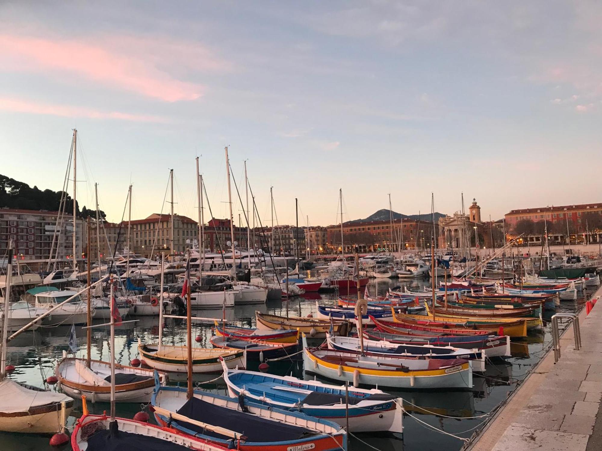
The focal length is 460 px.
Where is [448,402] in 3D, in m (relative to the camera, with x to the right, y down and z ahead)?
(5.70, 6.84, 17.58)

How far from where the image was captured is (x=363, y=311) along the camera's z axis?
2106cm

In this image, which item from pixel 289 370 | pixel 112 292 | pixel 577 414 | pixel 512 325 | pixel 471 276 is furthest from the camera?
pixel 471 276

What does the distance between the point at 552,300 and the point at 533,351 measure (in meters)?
16.8

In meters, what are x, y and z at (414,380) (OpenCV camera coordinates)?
(4.48, 6.09, 17.91)

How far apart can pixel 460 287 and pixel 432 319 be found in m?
23.6

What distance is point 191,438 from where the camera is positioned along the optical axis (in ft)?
36.6

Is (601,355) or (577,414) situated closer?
(577,414)

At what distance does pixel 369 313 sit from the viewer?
3359cm

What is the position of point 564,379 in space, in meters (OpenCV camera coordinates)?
(7.87, 4.61, 13.60)

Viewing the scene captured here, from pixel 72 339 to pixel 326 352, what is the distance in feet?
37.4

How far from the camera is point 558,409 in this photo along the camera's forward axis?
11.0 m

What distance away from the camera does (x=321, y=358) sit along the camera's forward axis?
782 inches

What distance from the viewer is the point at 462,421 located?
52.2 ft

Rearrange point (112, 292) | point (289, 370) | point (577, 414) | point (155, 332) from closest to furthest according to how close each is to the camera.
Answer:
1. point (577, 414)
2. point (112, 292)
3. point (289, 370)
4. point (155, 332)

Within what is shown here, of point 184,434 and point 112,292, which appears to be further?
point 112,292

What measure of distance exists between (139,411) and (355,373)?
838 centimetres

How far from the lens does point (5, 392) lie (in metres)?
15.4

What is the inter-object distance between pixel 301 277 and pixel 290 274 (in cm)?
330

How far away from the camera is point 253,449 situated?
10.8 m

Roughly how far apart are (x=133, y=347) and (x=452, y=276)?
49628 mm

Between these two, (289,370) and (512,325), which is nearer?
(289,370)

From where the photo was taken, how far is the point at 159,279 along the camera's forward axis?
6406cm
